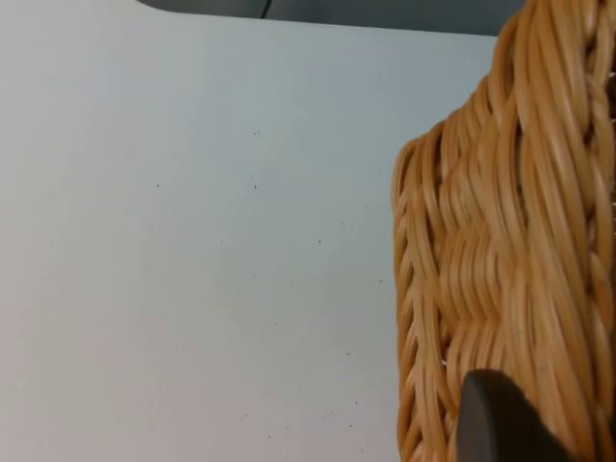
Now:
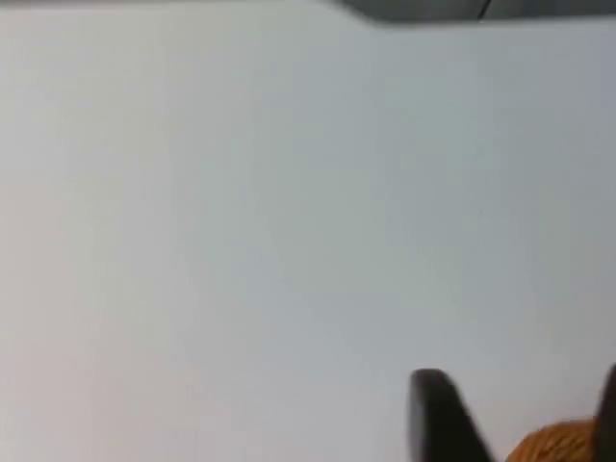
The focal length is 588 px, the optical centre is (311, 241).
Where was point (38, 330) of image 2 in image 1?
out of view
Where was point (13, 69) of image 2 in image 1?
out of view
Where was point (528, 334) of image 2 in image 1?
[296, 304]
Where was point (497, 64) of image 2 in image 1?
[277, 46]
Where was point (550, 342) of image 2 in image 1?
[315, 310]
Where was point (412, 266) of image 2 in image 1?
[184, 238]
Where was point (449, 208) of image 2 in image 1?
[226, 182]
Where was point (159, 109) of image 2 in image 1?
out of view
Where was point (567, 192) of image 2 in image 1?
[337, 172]
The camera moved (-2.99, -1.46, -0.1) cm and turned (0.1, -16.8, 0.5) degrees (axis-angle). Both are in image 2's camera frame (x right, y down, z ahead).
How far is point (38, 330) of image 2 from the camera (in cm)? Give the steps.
Match in image 1: out of view, so can't triangulate
Depth by eye: about 29.5 cm
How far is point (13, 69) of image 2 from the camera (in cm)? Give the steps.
Match in image 1: out of view, so can't triangulate
Depth by eye: about 35.4 cm
